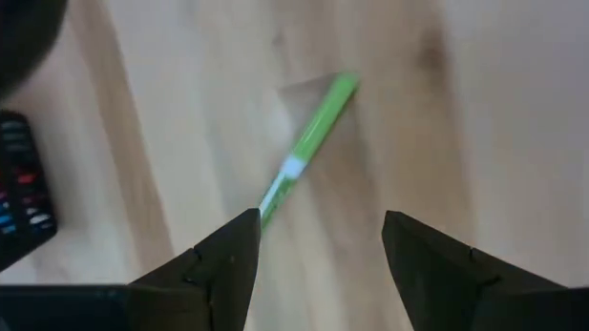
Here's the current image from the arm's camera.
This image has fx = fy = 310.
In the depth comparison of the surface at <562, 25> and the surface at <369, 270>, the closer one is the surface at <562, 25>.
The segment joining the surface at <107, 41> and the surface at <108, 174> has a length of 8.3 centimeters.
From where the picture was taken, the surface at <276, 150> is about 17.1 centimeters away.
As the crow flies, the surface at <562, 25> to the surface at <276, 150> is 14.0 centimeters.
